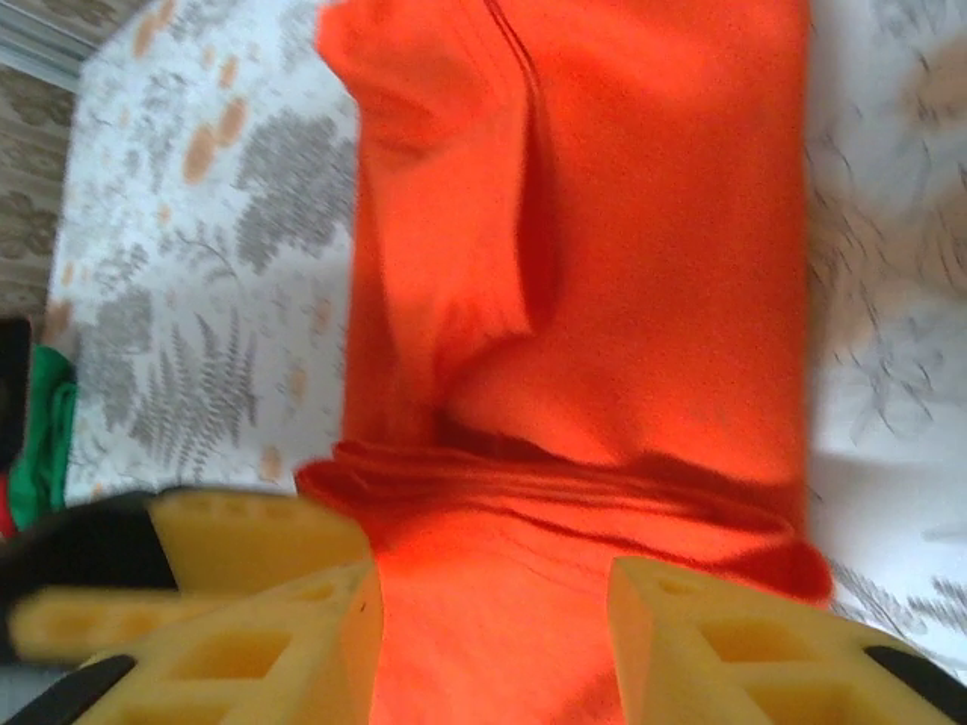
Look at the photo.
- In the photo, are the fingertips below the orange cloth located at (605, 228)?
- Yes.
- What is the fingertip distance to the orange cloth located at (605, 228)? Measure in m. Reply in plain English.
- Around 0.112 meters, I'd say.
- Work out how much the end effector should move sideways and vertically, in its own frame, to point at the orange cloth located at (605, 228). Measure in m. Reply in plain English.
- Go 0.033 meters to the right and 0.035 meters up.
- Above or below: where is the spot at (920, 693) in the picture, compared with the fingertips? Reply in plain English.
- In the picture, the spot at (920, 693) is below the fingertips.
